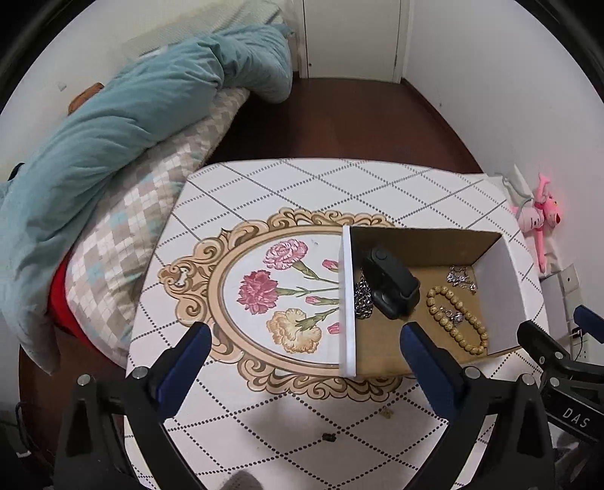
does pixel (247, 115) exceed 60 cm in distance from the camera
yes

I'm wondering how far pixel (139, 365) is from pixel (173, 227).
~19.4 cm

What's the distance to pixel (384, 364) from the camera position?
~19.7 cm

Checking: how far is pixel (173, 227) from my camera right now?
~29.1 cm

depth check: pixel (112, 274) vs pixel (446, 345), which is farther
pixel (112, 274)

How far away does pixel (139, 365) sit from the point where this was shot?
~19.9 cm

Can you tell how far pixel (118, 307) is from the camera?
~23.7 cm

